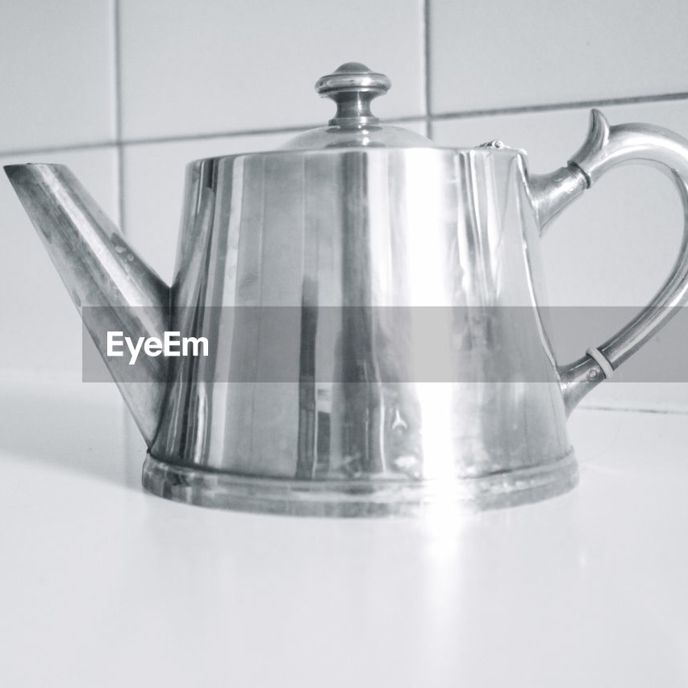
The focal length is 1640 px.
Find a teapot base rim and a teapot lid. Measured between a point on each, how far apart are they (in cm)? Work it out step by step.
Teapot base rim: at (355, 491), depth ≈ 53.7 cm
Teapot lid: at (355, 114), depth ≈ 58.1 cm
Gap across the image ≈ 13.0 cm
Depth gap = 58.1 − 53.7 = 4.4 cm
Straight-line distance = √(gap across the image² + depth gap²) = √(13.0² + 4.4²) = 13.7 cm
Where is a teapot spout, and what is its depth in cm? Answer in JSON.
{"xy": [99, 276], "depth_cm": 59.4}
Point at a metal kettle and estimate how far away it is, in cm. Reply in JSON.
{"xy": [361, 264], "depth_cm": 54.8}
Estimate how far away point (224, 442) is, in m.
0.556
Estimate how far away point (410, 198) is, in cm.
54.9
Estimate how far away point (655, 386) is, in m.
0.779
